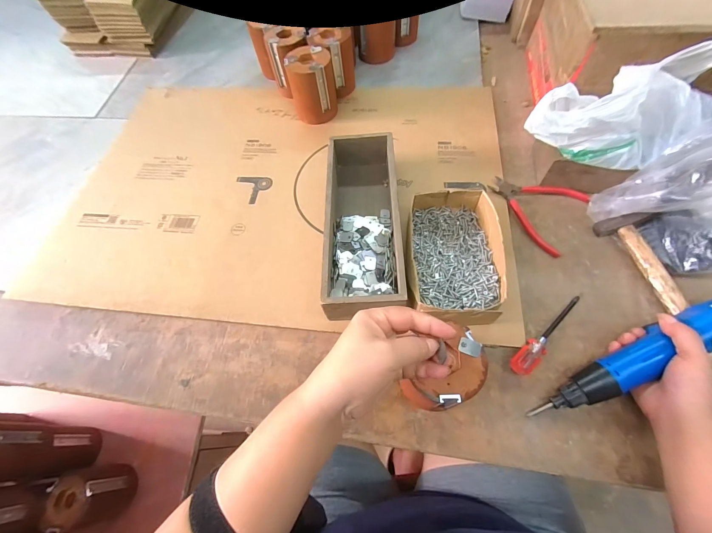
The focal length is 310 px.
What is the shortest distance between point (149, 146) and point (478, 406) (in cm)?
70.1

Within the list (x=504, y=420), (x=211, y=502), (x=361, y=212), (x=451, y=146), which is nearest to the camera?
(x=211, y=502)

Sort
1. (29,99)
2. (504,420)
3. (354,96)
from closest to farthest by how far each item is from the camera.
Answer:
(504,420) < (354,96) < (29,99)

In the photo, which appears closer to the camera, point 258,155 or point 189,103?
point 258,155

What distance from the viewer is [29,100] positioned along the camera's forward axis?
2.270ft

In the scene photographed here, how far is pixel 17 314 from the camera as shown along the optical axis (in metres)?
0.46

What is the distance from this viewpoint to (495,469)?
0.38 metres

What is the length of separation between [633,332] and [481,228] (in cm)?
20.8

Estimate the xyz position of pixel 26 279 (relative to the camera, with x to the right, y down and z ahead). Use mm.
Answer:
(-487, 20, 464)

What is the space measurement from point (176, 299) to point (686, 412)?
584 mm

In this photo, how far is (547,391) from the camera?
14.32 inches

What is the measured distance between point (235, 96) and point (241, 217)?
1.040 ft

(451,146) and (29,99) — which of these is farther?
(29,99)

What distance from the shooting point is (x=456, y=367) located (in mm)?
294

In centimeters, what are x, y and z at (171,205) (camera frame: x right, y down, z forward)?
(-30.8, -10.3, 52.5)

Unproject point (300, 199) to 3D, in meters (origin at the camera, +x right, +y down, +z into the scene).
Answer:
(-0.091, -0.110, 0.515)

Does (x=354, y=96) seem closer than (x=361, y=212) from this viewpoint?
No

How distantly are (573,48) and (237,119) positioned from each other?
0.57m

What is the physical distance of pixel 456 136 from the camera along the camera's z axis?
1.819 feet

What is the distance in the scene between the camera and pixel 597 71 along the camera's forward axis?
16.75 inches

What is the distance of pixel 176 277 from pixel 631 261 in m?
0.63

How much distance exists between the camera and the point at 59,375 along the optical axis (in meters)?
0.42

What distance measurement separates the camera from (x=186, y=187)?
541 mm
